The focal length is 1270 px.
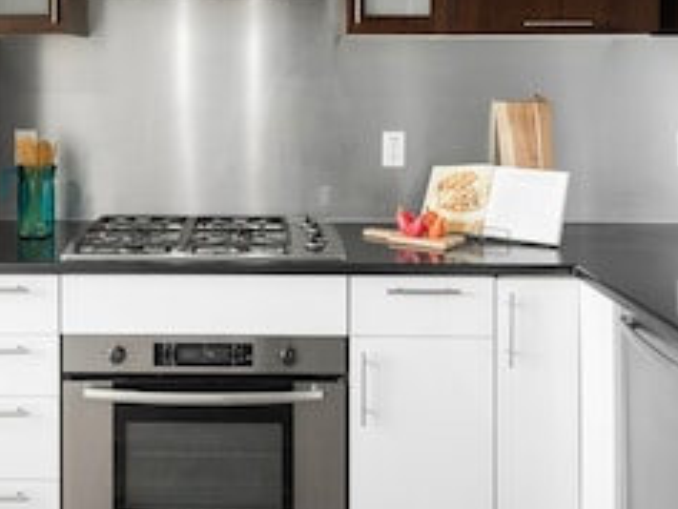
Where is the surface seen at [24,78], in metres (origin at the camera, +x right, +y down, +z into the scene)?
(-0.97, -0.54, 3.84)

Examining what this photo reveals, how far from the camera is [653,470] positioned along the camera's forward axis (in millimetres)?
2674

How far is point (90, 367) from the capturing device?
322 centimetres

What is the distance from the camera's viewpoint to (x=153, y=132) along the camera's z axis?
387 cm

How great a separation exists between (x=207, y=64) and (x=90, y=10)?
40 cm

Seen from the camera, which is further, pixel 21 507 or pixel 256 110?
pixel 256 110

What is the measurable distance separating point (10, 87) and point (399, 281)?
1.44 metres

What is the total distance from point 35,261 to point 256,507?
85 cm

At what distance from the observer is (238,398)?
3213mm

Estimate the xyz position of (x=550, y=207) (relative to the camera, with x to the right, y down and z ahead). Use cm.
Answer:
(57, -13, 349)

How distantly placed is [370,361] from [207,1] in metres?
1.30

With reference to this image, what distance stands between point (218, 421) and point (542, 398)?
0.82 meters

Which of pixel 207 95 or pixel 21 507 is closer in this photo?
pixel 21 507

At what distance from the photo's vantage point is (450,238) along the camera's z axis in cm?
356

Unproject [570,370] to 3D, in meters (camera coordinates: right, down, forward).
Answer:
(0.58, 0.29, 3.25)

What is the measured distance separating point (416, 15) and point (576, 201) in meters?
0.84

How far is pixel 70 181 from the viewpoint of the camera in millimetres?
3867

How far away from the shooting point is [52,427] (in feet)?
10.6

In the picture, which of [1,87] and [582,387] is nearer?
[582,387]

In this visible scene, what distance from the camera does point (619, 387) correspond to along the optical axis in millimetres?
2903

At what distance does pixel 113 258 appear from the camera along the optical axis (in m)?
3.19
